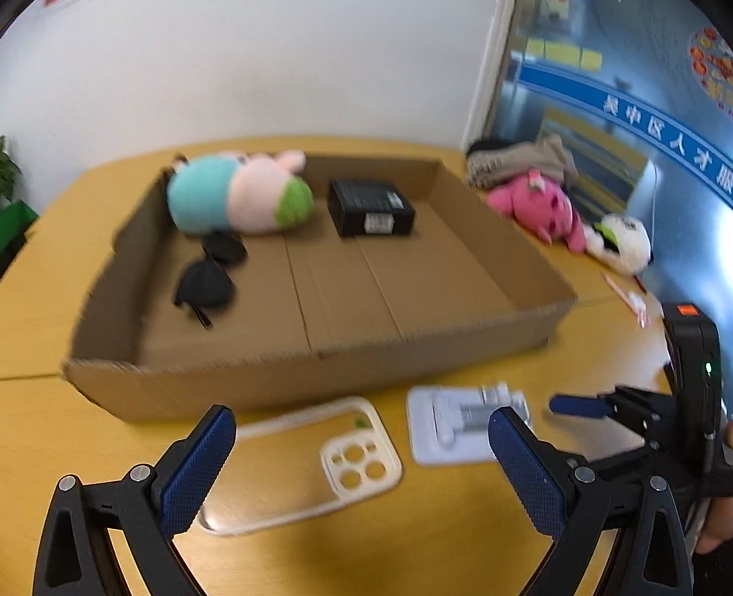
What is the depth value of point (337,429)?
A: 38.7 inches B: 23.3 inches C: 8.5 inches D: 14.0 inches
C
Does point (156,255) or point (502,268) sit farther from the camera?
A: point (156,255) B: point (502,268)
B
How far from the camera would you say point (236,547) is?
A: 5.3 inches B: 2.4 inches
A
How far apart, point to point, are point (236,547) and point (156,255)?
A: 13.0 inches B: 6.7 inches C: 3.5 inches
A
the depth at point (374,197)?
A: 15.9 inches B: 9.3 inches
A
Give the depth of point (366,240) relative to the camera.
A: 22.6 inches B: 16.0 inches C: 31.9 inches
B
